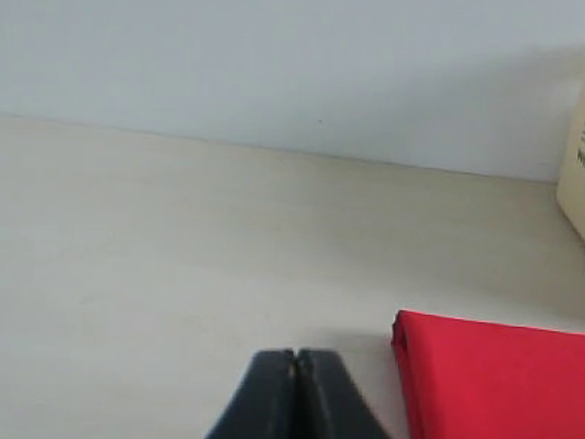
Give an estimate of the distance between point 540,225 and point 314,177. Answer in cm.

18.4 cm

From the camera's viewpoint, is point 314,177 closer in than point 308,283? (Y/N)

N

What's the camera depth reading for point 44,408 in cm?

35.5 cm

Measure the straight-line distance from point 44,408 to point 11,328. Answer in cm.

6.7 cm

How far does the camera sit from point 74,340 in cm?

40.0 cm

